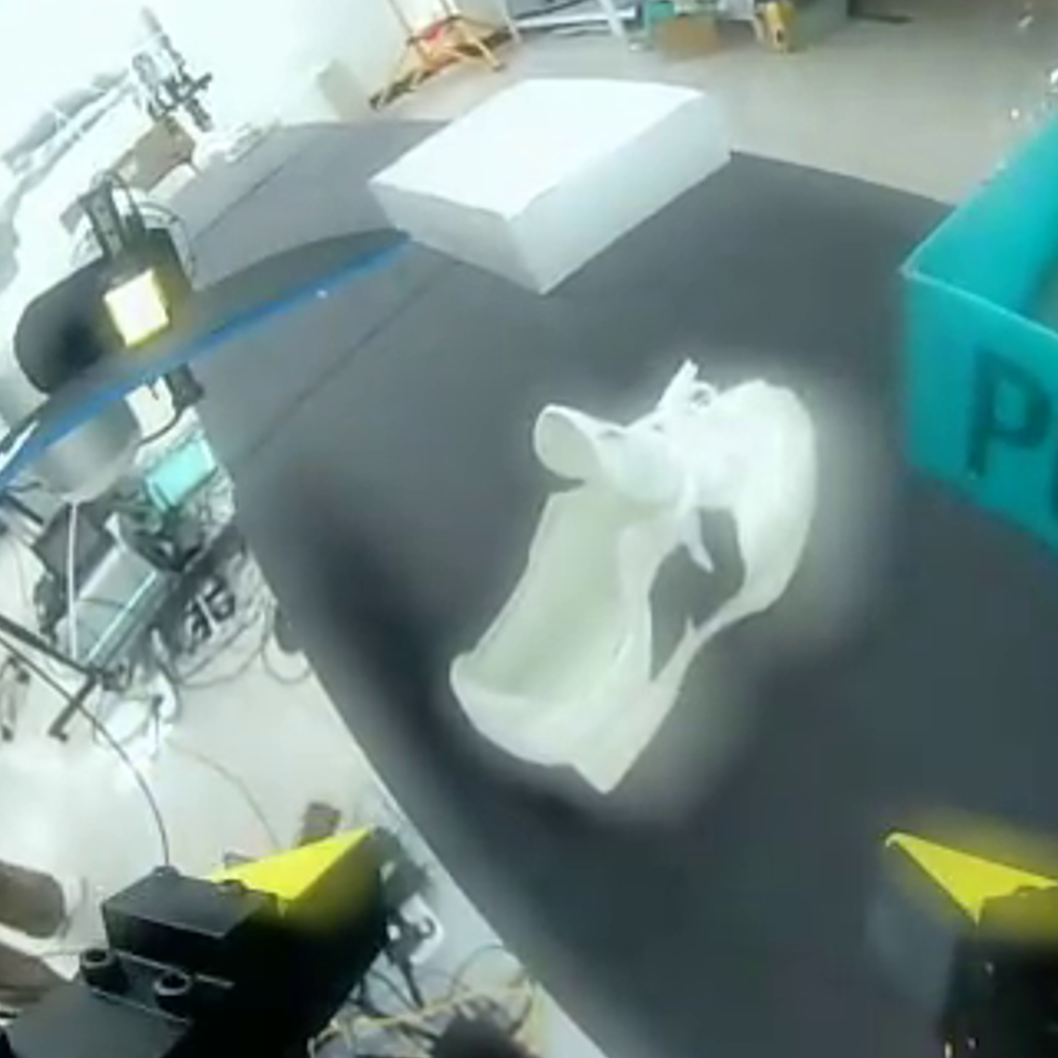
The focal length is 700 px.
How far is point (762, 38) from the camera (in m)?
2.565
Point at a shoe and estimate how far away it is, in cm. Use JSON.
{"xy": [679, 527], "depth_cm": 36.7}
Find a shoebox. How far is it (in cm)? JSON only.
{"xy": [563, 163], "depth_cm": 60.5}
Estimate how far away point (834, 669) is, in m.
0.395
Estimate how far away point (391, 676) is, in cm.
49.5
